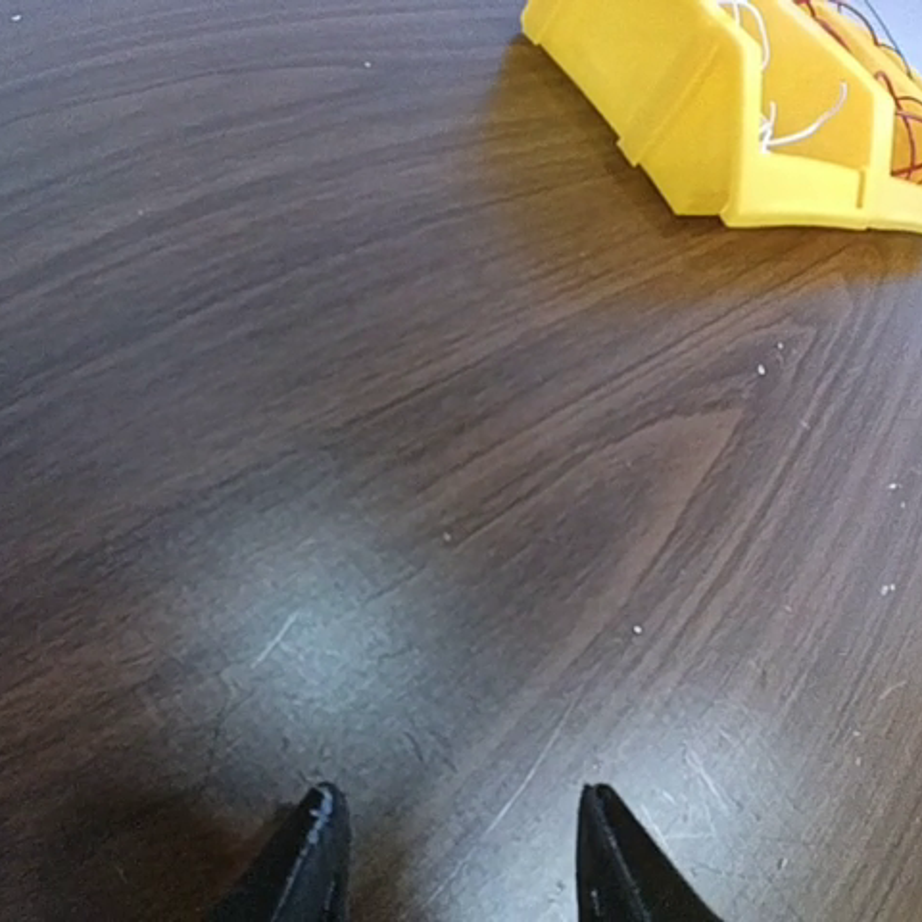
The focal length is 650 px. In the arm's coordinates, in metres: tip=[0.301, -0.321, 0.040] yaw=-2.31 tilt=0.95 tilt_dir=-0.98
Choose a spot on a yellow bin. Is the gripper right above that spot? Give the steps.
Yellow bin: at (673, 72)
Going straight down, the gripper lands at: (415, 811)
Gap right in the picture ≈ 0.074 m
Gap up in the picture ≈ 0.232 m
Picture right, in the arm's axes = (cos(yaw), sin(yaw)) = (cos(-2.31), sin(-2.31)) = (-0.674, -0.739)
Picture up, in the arm's axes = (-sin(yaw), cos(yaw)) = (0.739, -0.674)
Move = gap right * picture right + gap up * picture up = 0.074 * (-0.674, -0.739) + 0.232 * (0.739, -0.674) = (0.122, -0.211) m
Goal = tip + move = (0.301, -0.321) + (0.122, -0.211) = (0.423, -0.532) m
Distance to move = sqrt(0.122^2 + (-0.211)^2) = 0.244 m
Lined up (within 0.02 m)? 0.244 >= 0.02, so no
